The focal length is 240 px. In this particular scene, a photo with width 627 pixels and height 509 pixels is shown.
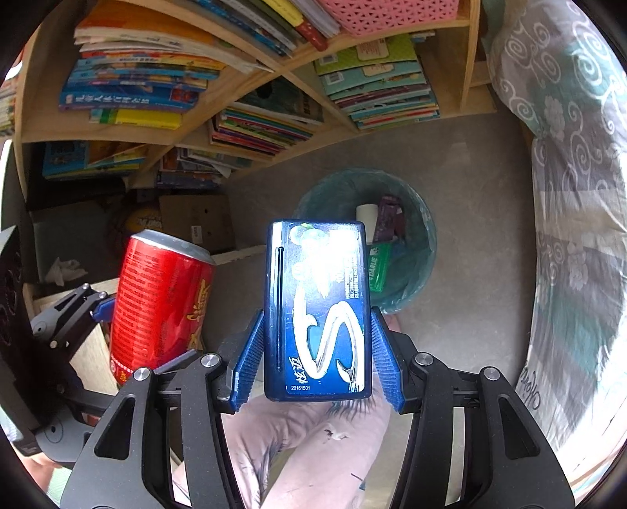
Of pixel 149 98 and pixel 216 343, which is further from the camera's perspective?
pixel 216 343

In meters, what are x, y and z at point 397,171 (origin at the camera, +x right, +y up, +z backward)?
(0.211, 0.219, -0.575)

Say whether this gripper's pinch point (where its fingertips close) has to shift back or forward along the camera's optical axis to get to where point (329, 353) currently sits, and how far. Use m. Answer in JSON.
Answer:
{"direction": "back", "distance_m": 0.029}

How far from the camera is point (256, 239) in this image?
0.811 metres

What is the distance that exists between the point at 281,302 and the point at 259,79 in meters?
0.349

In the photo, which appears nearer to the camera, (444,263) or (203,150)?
(203,150)

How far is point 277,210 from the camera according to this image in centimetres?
75.7

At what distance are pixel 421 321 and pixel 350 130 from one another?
1.853 feet

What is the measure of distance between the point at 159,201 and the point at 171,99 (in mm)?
356

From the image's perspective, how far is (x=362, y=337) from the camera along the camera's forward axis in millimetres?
103

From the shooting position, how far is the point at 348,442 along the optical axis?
0.302m

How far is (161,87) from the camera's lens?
278 millimetres

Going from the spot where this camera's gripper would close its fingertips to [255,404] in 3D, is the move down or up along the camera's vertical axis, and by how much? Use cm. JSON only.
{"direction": "down", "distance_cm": 25.2}

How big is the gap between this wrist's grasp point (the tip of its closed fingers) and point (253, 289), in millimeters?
758

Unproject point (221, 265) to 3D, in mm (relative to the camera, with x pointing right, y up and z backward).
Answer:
(-379, -41, -905)

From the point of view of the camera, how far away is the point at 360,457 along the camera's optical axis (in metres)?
0.282

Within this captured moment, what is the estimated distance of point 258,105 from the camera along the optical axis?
1.562 feet

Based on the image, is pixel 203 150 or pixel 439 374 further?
pixel 203 150

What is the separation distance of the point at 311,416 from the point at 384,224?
0.457m

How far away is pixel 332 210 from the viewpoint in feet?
1.572

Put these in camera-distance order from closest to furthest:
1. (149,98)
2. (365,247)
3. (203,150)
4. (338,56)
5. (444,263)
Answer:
(365,247), (149,98), (338,56), (203,150), (444,263)

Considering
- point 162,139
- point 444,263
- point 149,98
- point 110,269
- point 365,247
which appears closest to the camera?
point 365,247

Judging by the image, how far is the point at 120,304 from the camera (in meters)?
0.105

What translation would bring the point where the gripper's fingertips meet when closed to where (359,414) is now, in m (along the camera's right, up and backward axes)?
(0.076, -0.251, -0.232)

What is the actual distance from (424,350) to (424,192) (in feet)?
1.434

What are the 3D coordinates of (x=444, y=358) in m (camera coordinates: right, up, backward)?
(0.370, -0.300, -0.578)

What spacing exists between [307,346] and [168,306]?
0.079 meters
